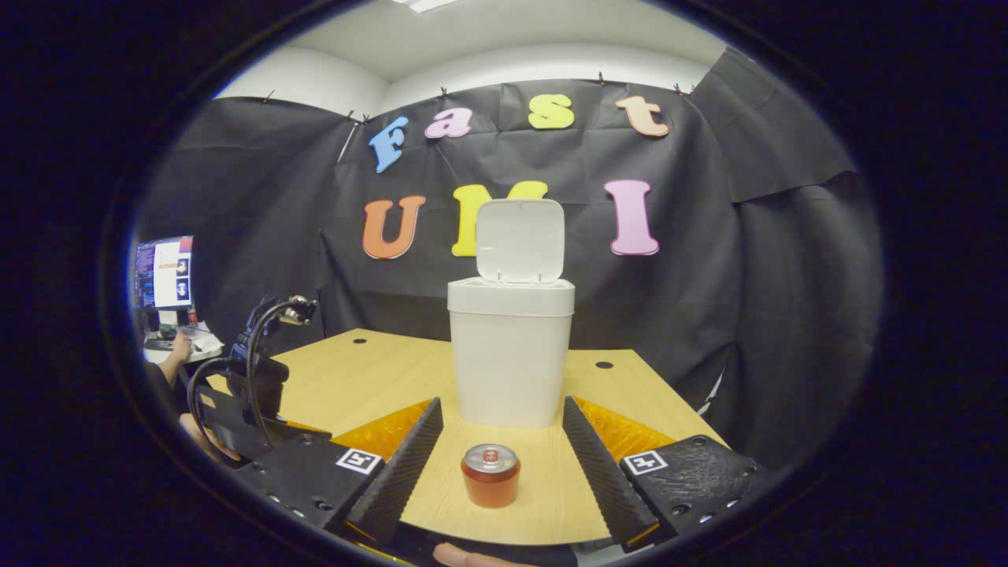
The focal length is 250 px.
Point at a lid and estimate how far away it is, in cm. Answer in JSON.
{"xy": [520, 223], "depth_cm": 52.1}
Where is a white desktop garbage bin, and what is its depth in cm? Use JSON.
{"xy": [513, 304], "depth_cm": 35.6}
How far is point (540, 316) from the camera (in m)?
0.35
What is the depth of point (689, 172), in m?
0.64
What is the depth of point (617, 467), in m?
0.06
